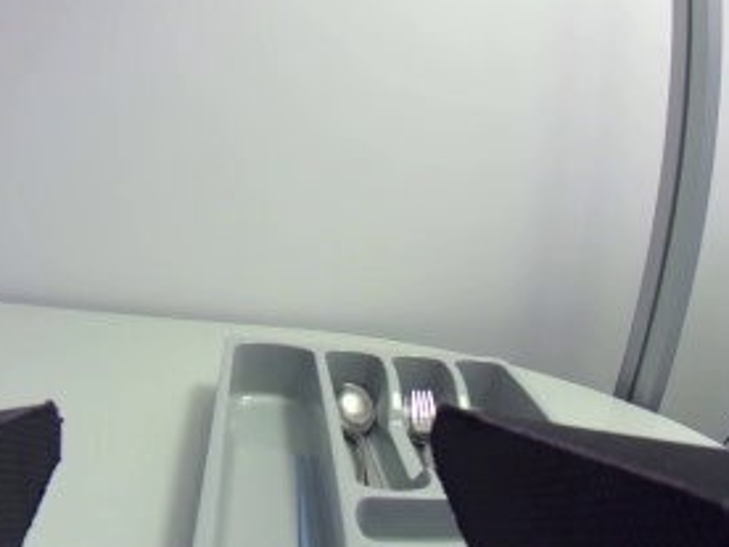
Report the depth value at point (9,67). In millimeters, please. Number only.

654

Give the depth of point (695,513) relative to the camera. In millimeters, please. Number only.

47

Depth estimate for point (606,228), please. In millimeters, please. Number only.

918

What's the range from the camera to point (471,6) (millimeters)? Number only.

788

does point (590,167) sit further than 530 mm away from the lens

yep

